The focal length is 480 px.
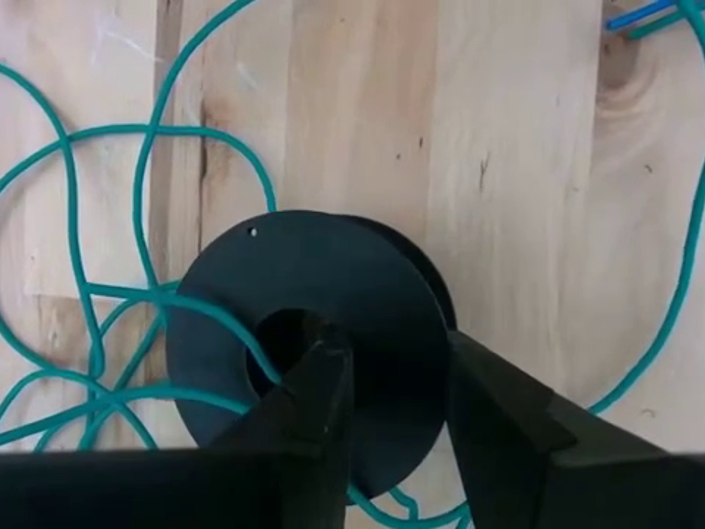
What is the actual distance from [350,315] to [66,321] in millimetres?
110

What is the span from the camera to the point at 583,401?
0.434ft

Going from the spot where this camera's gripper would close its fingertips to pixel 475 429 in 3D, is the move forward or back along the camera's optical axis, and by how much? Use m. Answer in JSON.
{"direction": "back", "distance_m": 0.030}

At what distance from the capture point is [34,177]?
0.157m

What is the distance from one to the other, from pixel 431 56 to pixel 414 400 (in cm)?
9.5

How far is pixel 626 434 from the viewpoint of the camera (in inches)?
2.46

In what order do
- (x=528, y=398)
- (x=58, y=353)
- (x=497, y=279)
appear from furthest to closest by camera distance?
(x=58, y=353) → (x=497, y=279) → (x=528, y=398)

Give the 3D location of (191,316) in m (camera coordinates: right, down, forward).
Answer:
(-0.037, 0.012, 0.110)

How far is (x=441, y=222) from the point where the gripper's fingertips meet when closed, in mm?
44

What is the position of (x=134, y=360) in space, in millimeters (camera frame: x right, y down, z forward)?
(-70, 31, 152)

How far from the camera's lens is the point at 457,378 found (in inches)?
3.44

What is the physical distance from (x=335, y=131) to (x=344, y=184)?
16mm

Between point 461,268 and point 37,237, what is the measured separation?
13.9 centimetres

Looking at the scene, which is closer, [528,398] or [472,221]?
[528,398]

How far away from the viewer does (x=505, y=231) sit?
13.4 centimetres

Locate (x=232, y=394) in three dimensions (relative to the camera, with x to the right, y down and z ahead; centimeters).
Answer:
(-2.7, 3.0, 10.8)

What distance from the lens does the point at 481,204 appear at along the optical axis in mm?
135

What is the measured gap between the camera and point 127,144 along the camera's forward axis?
5.97 inches

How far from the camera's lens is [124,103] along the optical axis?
0.497ft

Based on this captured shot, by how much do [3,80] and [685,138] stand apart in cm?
21.0

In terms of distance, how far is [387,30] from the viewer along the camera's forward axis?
0.450 feet

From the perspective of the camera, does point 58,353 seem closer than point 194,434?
No

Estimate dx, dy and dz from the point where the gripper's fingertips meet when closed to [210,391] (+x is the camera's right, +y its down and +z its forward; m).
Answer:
(-0.044, 0.010, 0.000)

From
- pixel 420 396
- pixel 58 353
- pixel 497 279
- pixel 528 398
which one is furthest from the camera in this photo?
pixel 58 353

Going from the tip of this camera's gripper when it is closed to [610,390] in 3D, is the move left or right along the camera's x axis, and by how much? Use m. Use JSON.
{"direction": "right", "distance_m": 0.061}

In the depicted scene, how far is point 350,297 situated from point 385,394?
0.022 metres
